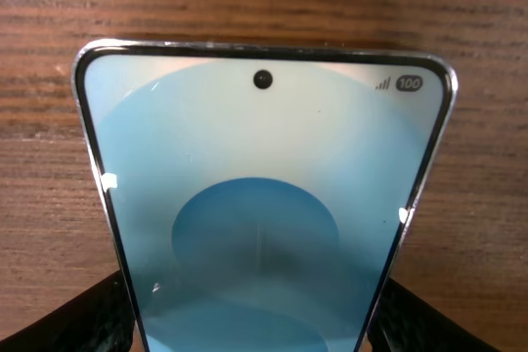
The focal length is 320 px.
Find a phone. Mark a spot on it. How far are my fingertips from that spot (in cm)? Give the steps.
Where the fingertips would meet: at (251, 288), depth ≈ 9.5 cm
Phone: at (264, 176), depth ≈ 6.9 cm
Forward = object depth − fingertip depth = 6.9 − 9.5 = -2.6 cm
Right of the fingertips ≈ 0.3 cm
Down from the fingertips ≈ -3.4 cm
Straight-line distance = √(forward² + right² + down²) = √((-2.6)² + 0.3² + (-3.4)²) = 4.3 cm
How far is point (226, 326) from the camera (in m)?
0.09
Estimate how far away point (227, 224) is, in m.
0.08
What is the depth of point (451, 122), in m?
0.07
